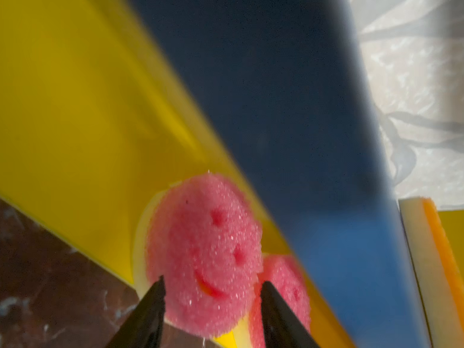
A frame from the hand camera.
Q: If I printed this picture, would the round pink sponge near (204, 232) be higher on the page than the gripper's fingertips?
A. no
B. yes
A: B
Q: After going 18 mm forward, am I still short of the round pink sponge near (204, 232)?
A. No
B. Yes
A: B
